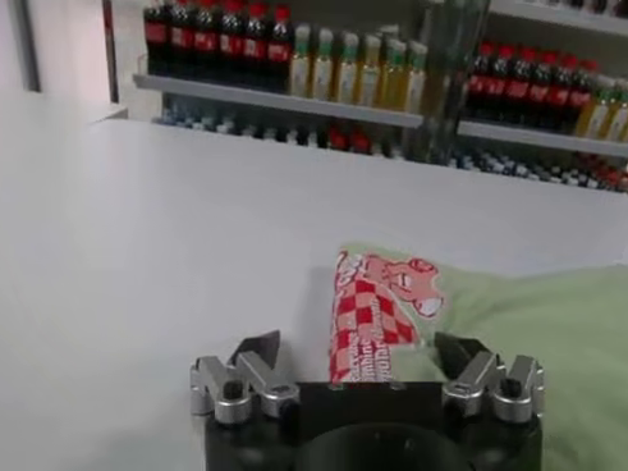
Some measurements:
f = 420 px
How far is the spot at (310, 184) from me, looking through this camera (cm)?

45.1 centimetres

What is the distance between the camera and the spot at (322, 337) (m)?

0.244 metres

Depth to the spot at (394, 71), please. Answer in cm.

130.4 centimetres

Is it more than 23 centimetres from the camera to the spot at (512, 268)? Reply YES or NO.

YES

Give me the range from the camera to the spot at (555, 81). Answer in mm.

1320 millimetres

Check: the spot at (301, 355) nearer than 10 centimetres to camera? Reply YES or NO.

NO

